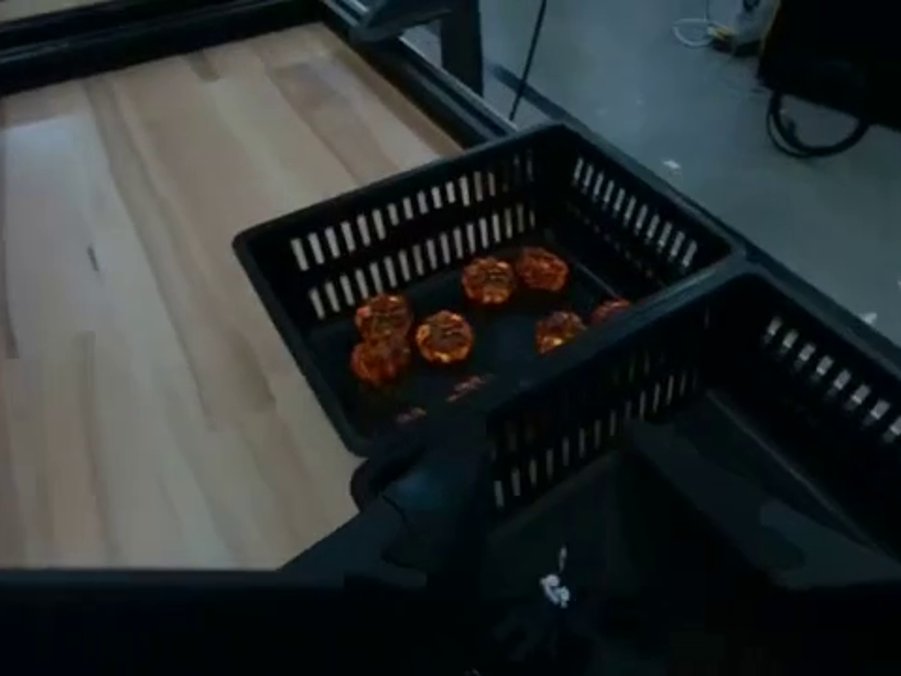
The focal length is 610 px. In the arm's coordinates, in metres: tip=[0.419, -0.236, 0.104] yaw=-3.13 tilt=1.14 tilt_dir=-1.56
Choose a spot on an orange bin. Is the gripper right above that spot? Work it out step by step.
Orange bin: at (470, 322)
Going straight down, the gripper lands at: (528, 642)
Error right in the image ≈ -0.021 m
Error up in the image ≈ 0.125 m
Image right, in the arm's axes = (cos(yaw), sin(yaw)) = (cos(-3.13), sin(-3.13)) = (-1.000, -0.012)
Image up, in the arm's axes = (-sin(yaw), cos(yaw)) = (0.012, -1.000)
Move = error right · image right + error up · image up = -0.021 · (-1.000, -0.012) + 0.125 · (0.012, -1.000) = (0.023, -0.125) m
Target = tip + move = (0.419, -0.236) + (0.023, -0.125) = (0.442, -0.361) m
Distance to move = √(0.023² + (-0.125)²) = 0.127 m
Lined up (within 0.02 m)? 0.127 ≥ 0.02, so no
